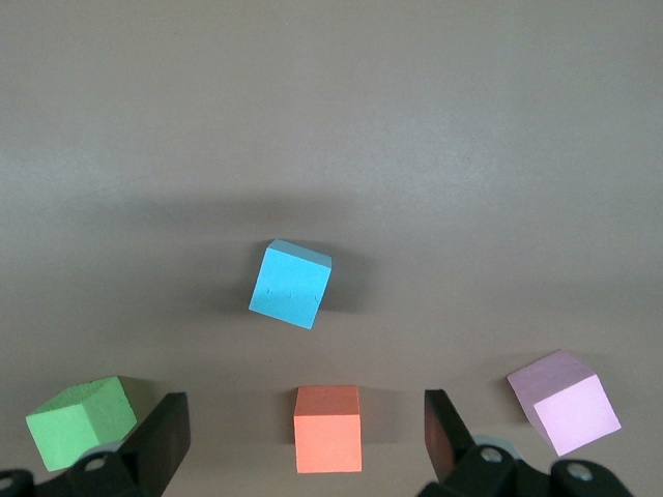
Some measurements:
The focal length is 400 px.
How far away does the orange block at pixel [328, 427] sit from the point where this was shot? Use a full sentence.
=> Measured from the camera, the orange block at pixel [328, 427] is 371 millimeters away.
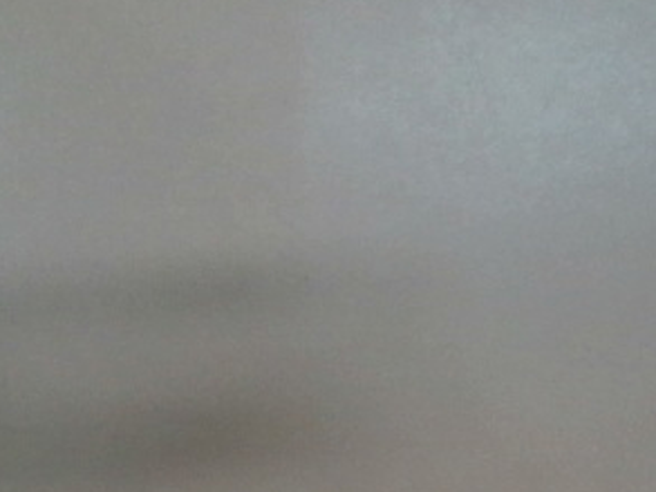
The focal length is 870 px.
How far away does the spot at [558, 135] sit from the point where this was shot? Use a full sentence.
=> Measured from the camera, the spot at [558, 135] is 544 millimeters away.
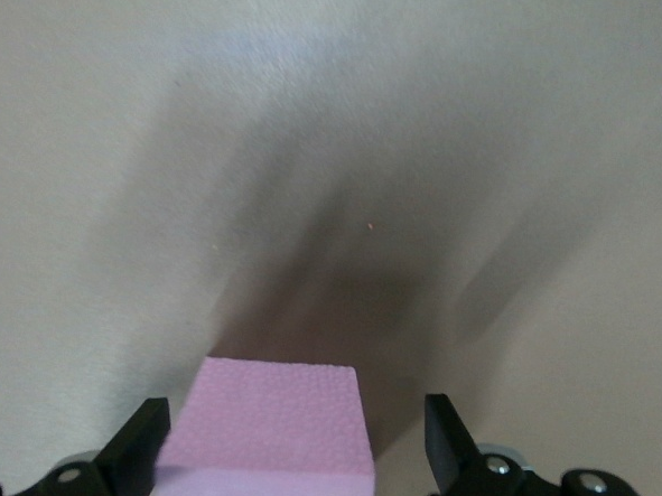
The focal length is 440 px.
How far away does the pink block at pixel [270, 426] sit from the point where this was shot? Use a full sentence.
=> Measured from the camera, the pink block at pixel [270, 426] is 132 millimeters away.
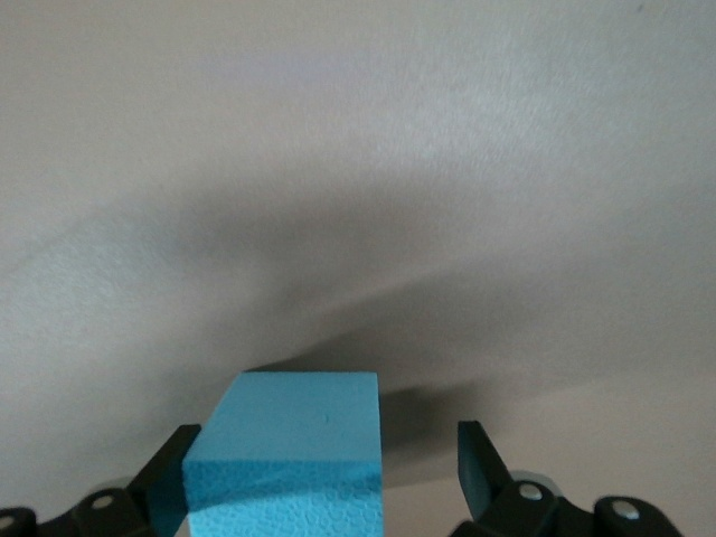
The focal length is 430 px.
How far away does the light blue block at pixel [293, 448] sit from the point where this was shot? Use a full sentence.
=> Measured from the camera, the light blue block at pixel [293, 448] is 129 millimeters away.
